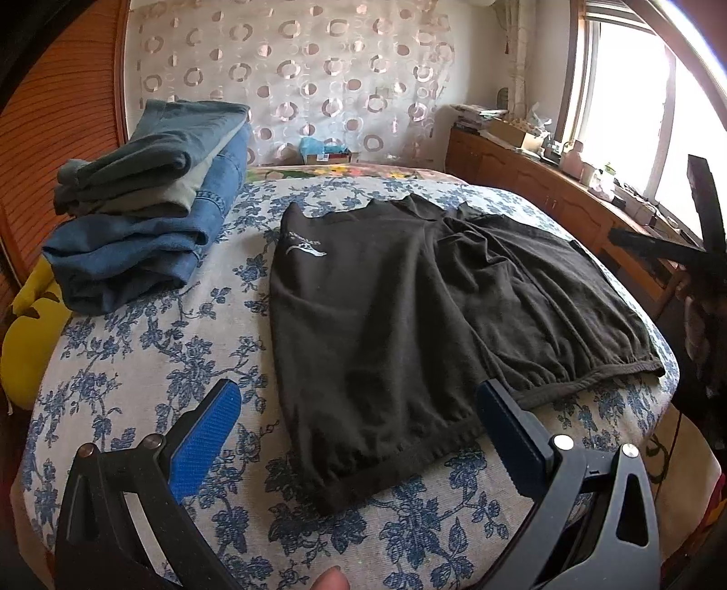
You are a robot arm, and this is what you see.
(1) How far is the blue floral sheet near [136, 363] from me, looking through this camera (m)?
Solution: About 0.145 m from the camera.
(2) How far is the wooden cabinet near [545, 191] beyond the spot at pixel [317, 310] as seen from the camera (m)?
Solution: The gap is 1.029 m.
